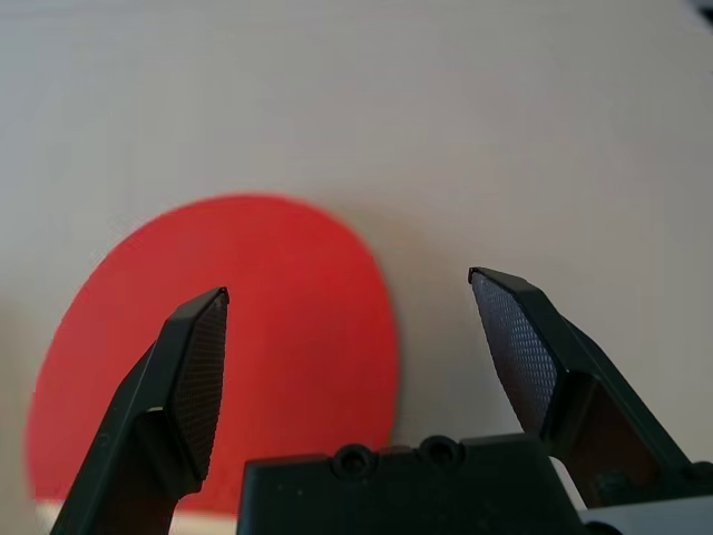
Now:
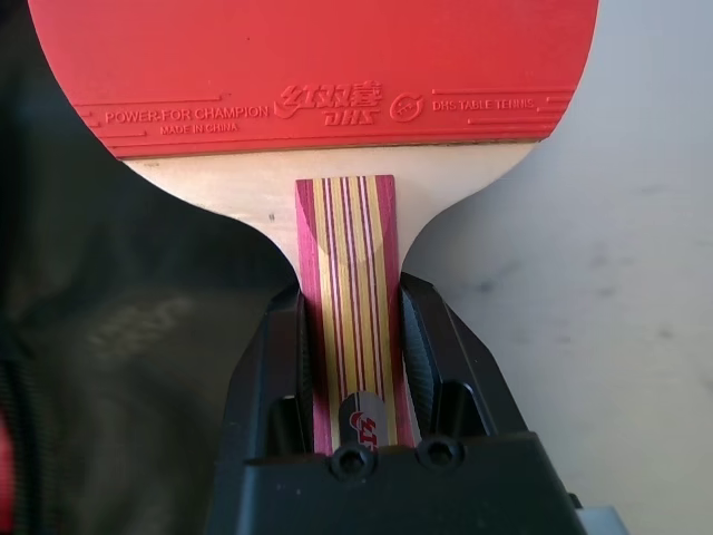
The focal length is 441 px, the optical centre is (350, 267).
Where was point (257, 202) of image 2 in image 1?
out of view
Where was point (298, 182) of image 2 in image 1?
out of view
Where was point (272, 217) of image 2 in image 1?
out of view
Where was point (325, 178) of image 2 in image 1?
out of view
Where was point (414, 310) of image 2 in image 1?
on the gripper
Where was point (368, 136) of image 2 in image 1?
out of view
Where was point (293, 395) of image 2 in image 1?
on the gripper
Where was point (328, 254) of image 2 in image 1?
out of view
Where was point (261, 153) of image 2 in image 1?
out of view
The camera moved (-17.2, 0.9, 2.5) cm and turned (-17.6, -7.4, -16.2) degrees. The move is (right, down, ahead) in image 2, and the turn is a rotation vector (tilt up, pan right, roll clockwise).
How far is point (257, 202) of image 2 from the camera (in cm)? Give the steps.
Match in image 1: out of view, so can't triangulate
Estimated depth ≈ 11.2 cm
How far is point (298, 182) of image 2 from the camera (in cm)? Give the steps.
Match in image 1: out of view, so can't triangulate
Estimated depth ≈ 10.8 cm
